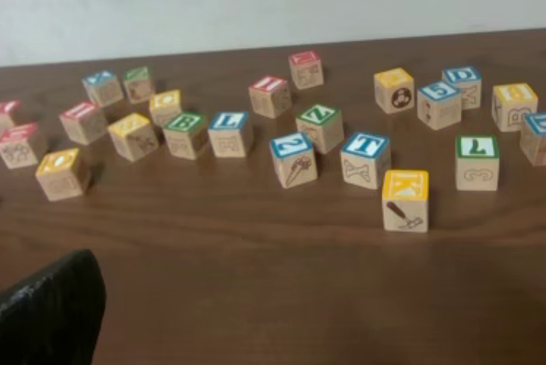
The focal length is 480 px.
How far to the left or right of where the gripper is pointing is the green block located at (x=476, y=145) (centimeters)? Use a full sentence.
Centering the tool tip on the green block located at (x=476, y=145) calls for a sideways translation of 10.6 centimeters right.
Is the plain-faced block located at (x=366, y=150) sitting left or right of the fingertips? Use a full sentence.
With the gripper as reference, the plain-faced block located at (x=366, y=150) sits to the right.
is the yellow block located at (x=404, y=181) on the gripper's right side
Yes.
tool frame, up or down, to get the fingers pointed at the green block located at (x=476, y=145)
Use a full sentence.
For pointing at the green block located at (x=476, y=145), the required vertical shift in the gripper frame is down.
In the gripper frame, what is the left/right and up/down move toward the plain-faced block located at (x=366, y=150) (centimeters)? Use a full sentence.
In the tool frame, pointing the fingers straight at the plain-faced block located at (x=366, y=150) calls for a shift of 2.6 centimeters right and 10.5 centimeters down.
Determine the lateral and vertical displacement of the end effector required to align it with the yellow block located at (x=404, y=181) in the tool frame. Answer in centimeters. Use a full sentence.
To center the yellow block located at (x=404, y=181) on the tool axis, the gripper moves 4.9 centimeters right and 10.6 centimeters down.
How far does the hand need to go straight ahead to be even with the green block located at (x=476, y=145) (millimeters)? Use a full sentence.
For the fingertips to be even with the green block located at (x=476, y=145), the arm must advance 236 millimeters.
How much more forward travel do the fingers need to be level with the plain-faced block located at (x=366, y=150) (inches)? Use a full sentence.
In the pointing direction, the distance still to close between the jaws and the plain-faced block located at (x=366, y=150) is 9.6 inches.
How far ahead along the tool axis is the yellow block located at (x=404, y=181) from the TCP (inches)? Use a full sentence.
Depth-wise, along the approach, the yellow block located at (x=404, y=181) lies in front of the fingers by 8.1 inches.
